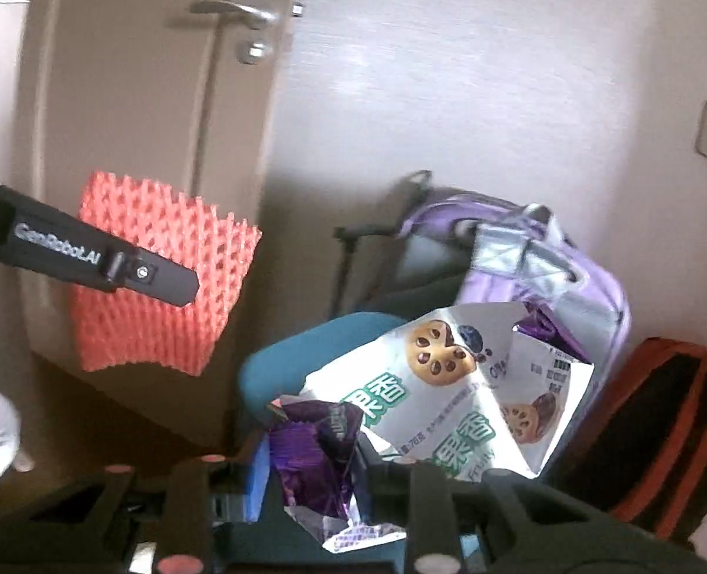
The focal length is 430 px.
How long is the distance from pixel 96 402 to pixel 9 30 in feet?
5.915

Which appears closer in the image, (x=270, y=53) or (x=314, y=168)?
(x=270, y=53)

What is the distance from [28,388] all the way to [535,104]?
1.399 m

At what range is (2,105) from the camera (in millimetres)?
1450

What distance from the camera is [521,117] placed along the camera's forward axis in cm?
58.2

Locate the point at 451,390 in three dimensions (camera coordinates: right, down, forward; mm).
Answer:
(41, 42, 173)

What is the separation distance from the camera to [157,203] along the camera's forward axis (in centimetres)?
16.8

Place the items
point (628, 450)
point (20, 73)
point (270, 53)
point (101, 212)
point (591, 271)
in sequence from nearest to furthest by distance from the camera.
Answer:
point (101, 212) < point (591, 271) < point (628, 450) < point (270, 53) < point (20, 73)

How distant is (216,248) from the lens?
0.627ft

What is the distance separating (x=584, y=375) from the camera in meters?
0.170

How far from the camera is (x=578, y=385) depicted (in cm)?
16.9

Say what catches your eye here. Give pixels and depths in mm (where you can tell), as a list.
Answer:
- red-black backpack (672, 439): 463 mm
- bin (285, 363): 351 mm
- white cookie-print bag (449, 392): 173 mm
- net (161, 333)

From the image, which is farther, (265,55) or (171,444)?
(171,444)

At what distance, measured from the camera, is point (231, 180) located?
741mm

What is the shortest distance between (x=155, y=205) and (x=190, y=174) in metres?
0.660

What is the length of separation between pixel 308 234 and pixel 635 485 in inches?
27.72

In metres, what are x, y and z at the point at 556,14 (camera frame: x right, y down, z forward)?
(0.308, -0.411, 0.502)

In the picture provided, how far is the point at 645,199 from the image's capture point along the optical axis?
20.27 inches
